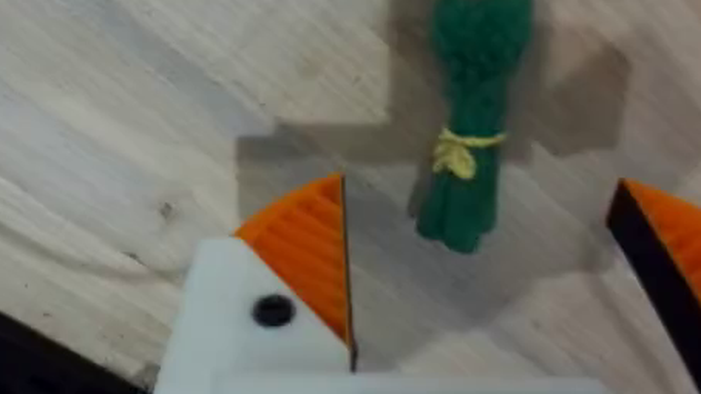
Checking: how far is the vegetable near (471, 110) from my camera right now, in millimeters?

roughly 194 millimeters

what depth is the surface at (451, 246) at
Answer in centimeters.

roughly 21.7 centimeters

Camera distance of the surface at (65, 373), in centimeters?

roughly 25.5 centimeters

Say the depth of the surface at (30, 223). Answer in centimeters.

roughly 22.9 centimeters

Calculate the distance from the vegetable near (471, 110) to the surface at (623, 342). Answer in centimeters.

roughly 15.2 centimeters

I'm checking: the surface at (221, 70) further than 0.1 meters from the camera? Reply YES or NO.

YES

